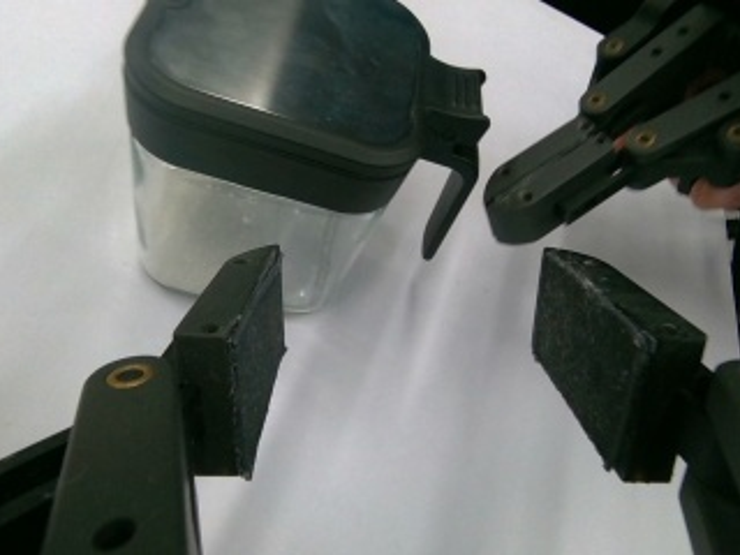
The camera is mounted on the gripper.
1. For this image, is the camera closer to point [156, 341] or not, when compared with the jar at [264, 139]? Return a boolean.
false
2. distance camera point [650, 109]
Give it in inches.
About 6.3 inches.
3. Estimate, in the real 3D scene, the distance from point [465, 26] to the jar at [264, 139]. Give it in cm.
Around 26.7 centimeters, point to point.
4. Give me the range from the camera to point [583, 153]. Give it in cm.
Estimated at 14.6 centimeters.
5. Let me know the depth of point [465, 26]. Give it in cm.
The depth is 32.9 centimeters.
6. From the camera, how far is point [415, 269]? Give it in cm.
Roughly 21.8 centimeters.
